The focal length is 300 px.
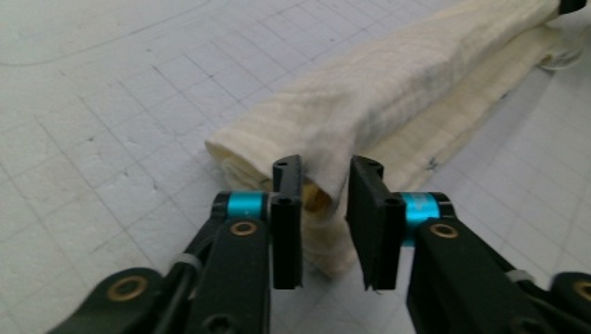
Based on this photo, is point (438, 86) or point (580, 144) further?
point (580, 144)

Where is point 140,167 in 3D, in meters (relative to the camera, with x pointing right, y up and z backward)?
(-0.068, 0.000, -0.132)

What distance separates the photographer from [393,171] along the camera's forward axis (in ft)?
0.488

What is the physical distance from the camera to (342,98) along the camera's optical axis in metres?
0.130

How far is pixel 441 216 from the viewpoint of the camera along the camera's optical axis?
0.077 metres

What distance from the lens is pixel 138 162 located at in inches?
5.26

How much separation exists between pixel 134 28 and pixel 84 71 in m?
0.044

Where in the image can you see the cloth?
(389, 84)

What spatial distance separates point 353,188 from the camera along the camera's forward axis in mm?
95

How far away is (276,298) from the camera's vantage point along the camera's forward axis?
11.4cm

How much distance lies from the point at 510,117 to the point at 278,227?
0.201m

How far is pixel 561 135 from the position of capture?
0.656ft

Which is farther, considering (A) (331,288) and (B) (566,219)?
(B) (566,219)

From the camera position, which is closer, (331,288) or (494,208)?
(331,288)

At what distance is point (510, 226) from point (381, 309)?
8.7 cm

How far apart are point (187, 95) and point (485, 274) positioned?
0.495 feet

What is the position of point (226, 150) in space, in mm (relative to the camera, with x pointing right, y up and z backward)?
(-28, 6, -120)

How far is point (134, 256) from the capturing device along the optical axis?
4.43 inches
